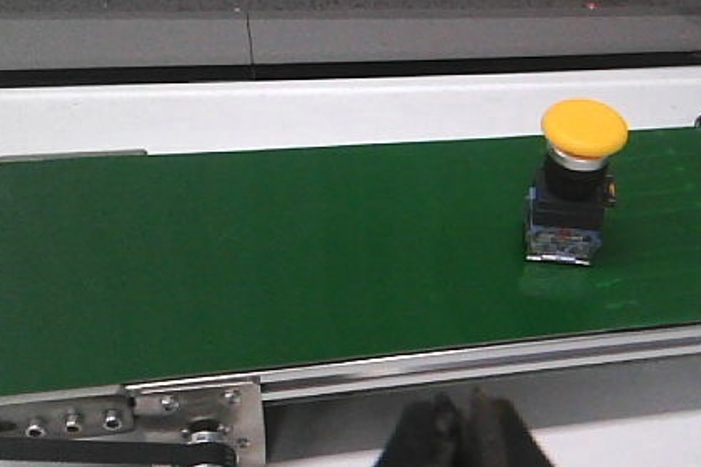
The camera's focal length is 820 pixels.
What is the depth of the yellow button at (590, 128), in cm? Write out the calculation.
Real size ~ 3.7 cm
Opposite edges: (543, 128), (626, 128)
Size in pixels = 626 - 543 = 83 px
Depth = focal length * real size / size in pixels = 820 * 3.7 / 83 = 36.6 cm
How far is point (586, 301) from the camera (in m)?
0.383
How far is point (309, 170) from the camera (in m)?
0.434
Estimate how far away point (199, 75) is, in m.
0.606
